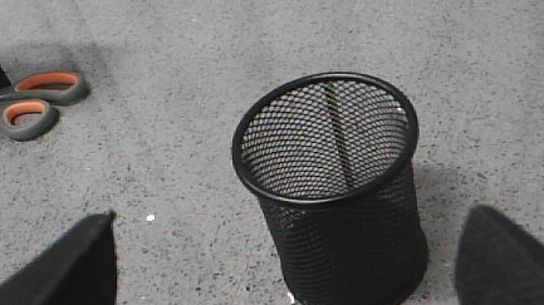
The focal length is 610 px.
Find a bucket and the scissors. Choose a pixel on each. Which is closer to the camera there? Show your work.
Bucket: at (344, 201), depth ≈ 26.2 cm
Scissors: at (30, 102), depth ≈ 51.2 cm
Depths: 26.2 < 51.2
Closer to the camera: bucket
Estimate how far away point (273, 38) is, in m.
0.537
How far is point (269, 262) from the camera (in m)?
0.354
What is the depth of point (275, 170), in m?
0.326
